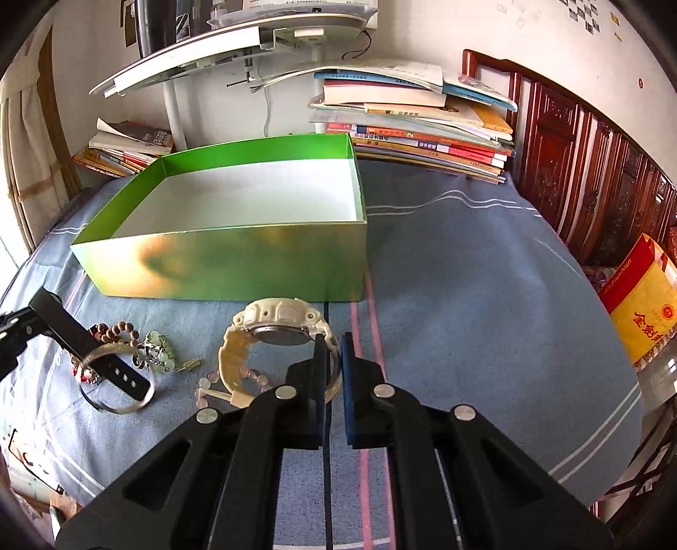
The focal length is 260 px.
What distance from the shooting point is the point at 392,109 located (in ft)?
0.975

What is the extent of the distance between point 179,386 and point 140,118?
74.1 centimetres

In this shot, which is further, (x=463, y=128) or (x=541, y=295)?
(x=463, y=128)

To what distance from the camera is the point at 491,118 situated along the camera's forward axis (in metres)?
0.305

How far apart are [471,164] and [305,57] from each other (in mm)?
411

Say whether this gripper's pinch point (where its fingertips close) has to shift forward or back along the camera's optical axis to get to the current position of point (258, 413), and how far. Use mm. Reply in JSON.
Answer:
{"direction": "back", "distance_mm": 63}

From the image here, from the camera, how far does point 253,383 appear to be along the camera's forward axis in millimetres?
157

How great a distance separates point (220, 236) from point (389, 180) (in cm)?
25.7

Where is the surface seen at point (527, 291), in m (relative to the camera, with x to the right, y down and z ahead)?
(0.189, 0.016, 0.204)

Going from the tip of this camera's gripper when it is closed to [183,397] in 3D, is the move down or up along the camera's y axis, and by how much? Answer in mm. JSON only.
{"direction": "down", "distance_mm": 49}

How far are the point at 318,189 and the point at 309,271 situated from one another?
185mm

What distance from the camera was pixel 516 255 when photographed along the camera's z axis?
24.0cm

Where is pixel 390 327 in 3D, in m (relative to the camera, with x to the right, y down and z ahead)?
(0.041, 0.039, 0.186)

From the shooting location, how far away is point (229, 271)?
0.176 meters

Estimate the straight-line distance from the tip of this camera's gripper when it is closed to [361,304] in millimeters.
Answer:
76

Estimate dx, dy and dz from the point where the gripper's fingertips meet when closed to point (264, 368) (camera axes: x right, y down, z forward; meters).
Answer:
(-0.049, 0.028, 0.036)

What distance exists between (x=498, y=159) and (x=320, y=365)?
42.0cm

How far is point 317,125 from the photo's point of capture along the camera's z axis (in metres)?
0.487

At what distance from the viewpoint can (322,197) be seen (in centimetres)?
31.2

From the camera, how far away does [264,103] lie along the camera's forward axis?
0.505 m

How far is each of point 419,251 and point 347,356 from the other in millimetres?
169

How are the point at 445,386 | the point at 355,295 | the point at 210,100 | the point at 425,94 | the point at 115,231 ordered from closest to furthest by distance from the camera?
the point at 445,386 < the point at 355,295 < the point at 115,231 < the point at 425,94 < the point at 210,100

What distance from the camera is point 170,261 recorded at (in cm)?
16.8

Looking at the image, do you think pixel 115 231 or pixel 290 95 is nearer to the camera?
pixel 115 231

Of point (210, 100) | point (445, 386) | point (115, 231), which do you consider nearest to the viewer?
point (445, 386)

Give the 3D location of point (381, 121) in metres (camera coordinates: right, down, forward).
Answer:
(0.064, -0.213, 0.315)

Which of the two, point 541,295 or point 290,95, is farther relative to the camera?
point 290,95
